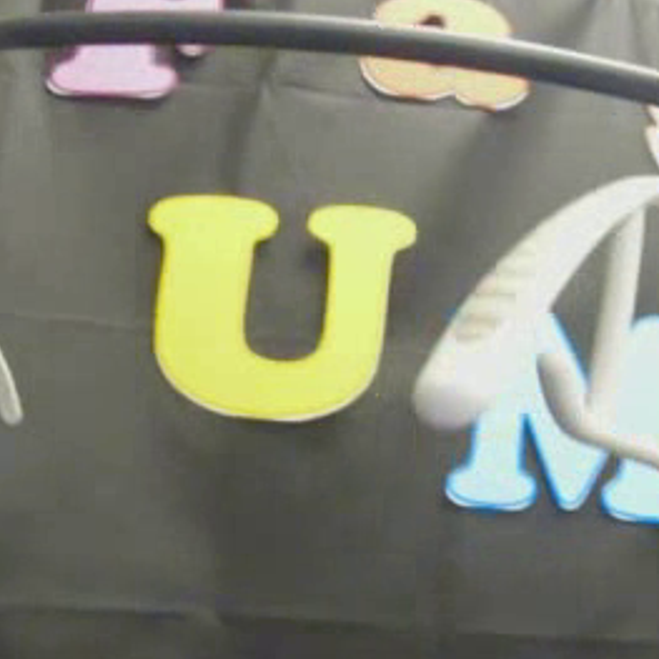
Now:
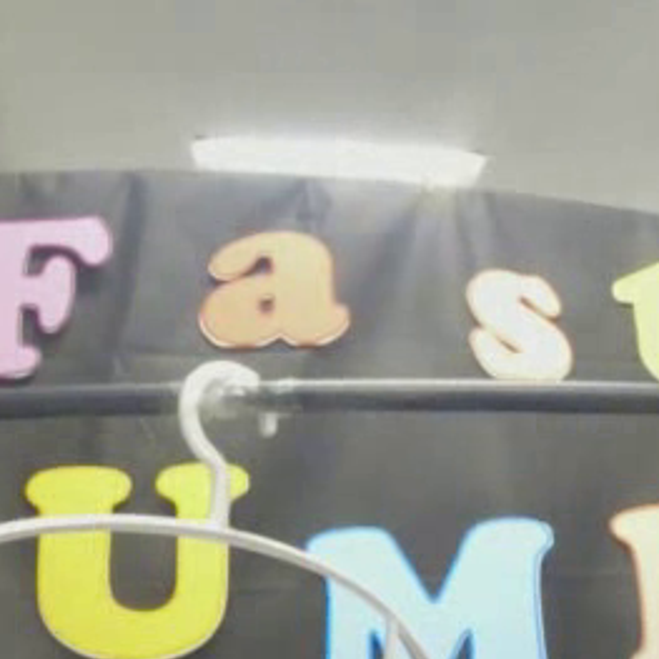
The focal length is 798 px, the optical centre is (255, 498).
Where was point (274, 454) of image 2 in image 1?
[438, 212]
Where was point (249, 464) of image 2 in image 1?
[416, 215]
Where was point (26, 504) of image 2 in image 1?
[149, 233]
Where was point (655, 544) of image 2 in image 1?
out of view
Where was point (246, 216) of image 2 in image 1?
out of view
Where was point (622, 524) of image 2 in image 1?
out of view
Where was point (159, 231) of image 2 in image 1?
out of view
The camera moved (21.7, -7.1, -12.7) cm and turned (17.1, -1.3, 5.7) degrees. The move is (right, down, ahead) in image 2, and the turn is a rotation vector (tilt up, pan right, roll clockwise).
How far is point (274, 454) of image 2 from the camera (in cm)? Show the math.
Same point in image 1: (438, 212)
Lens distortion: too large to triangulate
Depth ≈ 119.7 cm
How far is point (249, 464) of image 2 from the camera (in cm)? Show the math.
Same point in image 1: (416, 215)
Lens distortion: too large to triangulate
Depth ≈ 119.3 cm
